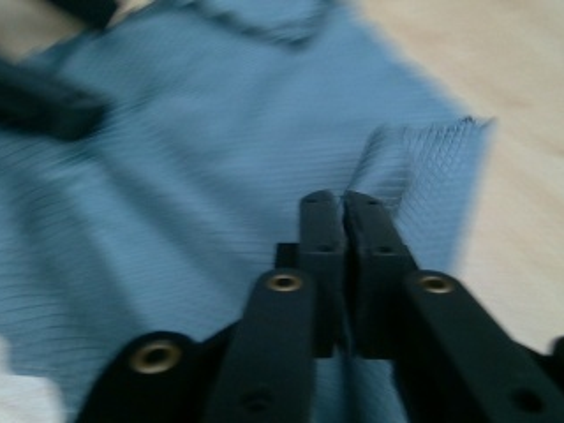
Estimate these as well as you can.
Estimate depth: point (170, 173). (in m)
0.144 m
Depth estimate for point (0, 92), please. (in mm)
116 mm
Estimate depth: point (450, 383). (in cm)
5.0 cm
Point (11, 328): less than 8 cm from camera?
Nope
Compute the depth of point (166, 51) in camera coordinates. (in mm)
169 mm
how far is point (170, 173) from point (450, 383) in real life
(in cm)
11.9 cm
